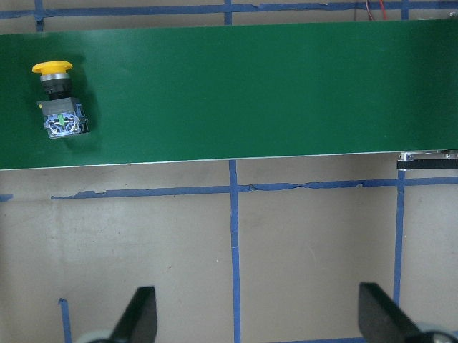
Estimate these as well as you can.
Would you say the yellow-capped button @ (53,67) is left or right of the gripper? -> Left.
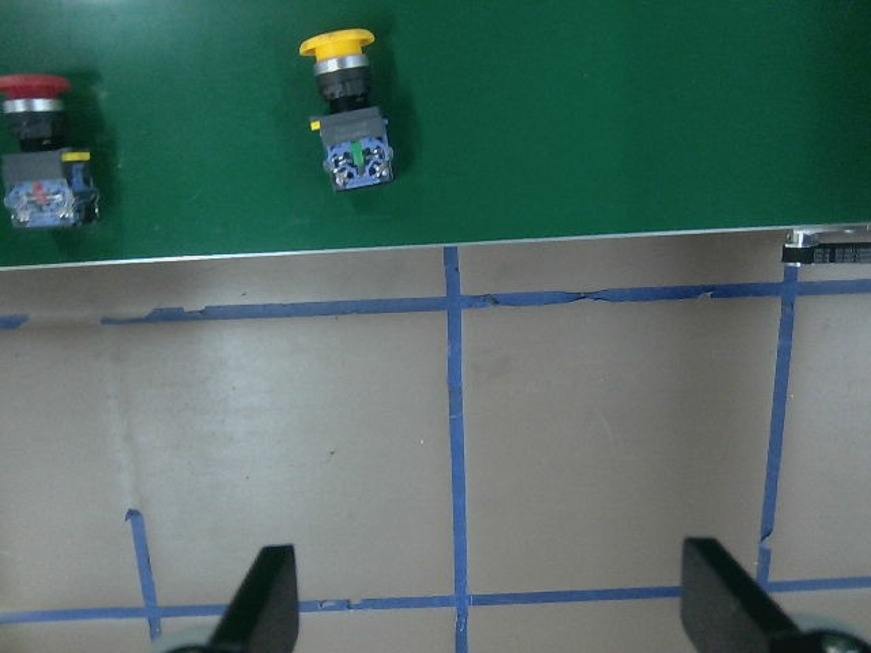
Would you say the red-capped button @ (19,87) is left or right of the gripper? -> Left.
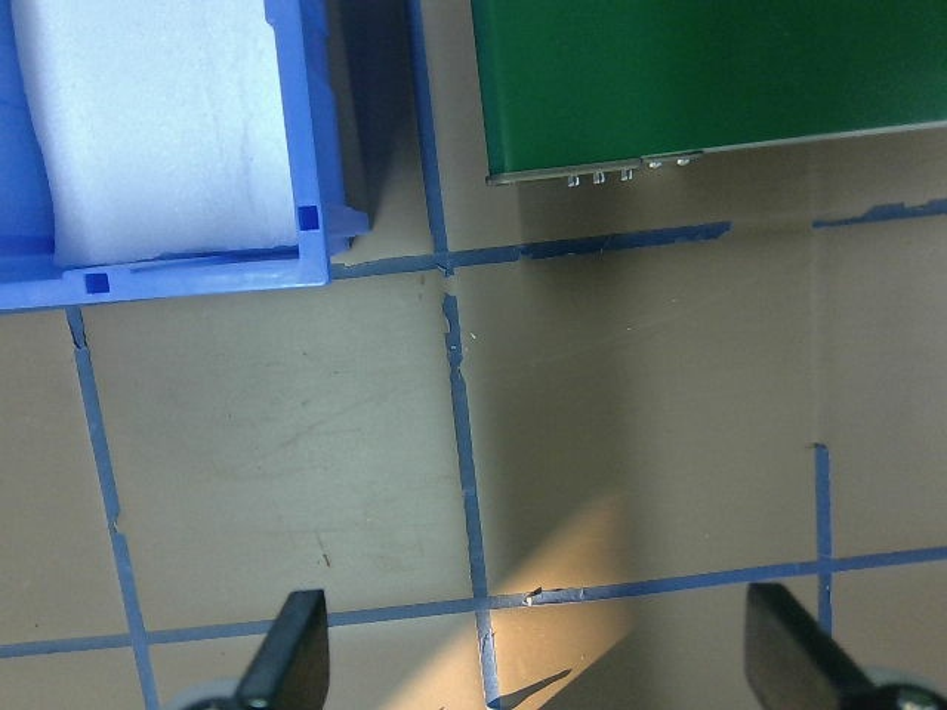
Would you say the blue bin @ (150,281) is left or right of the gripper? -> Left.
